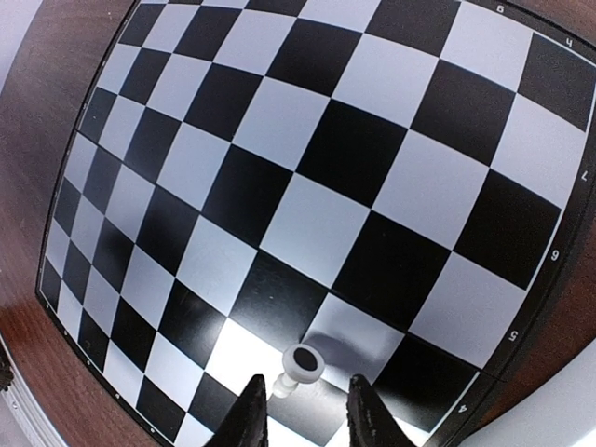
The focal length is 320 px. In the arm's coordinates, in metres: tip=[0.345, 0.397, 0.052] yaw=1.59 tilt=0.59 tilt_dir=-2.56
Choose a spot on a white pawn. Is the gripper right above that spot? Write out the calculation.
White pawn: at (303, 362)
Where the gripper would land: (310, 386)
Gap right in the image ≈ -0.003 m
Gap up in the image ≈ 0.008 m
Image right, in the arm's axes = (cos(yaw), sin(yaw)) = (cos(1.59), sin(1.59)) = (-0.019, 1.000)
Image up, in the arm's axes = (-sin(yaw), cos(yaw)) = (-1.000, -0.019)
Move = gap right × image right + gap up × image up = -0.003 × (-0.019, 1.000) + 0.008 × (-1.000, -0.019) = (-0.008, -0.003) m
Goal = tip + move = (0.345, 0.397) + (-0.008, -0.003) = (0.337, 0.394) m
Distance to move = √((-0.008)² + (-0.003)²) = 0.009 m
Lined up (within 0.02 m)? 0.009 < 0.02, so yes
